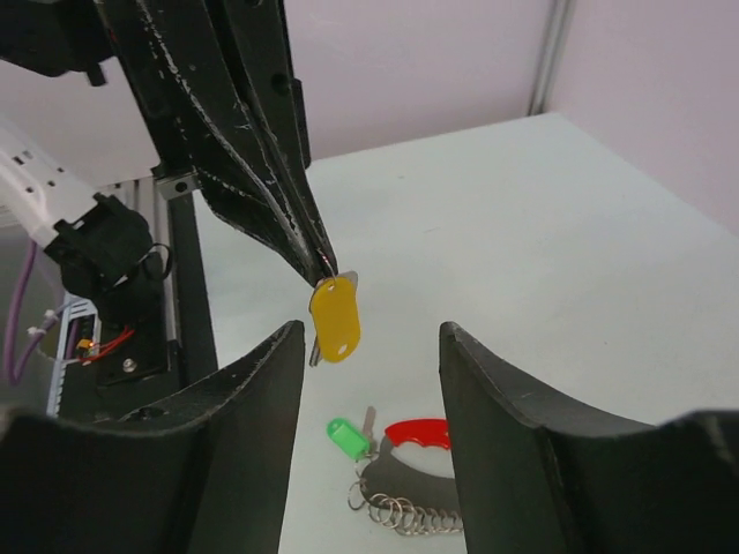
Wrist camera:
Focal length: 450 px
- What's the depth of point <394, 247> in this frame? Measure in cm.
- About 61.8 centimeters.
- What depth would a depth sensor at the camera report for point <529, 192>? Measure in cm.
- About 69.5 centimeters.
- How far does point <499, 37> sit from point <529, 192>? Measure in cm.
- About 30.2 centimeters.
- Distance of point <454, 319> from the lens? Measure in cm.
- About 52.7 centimeters.
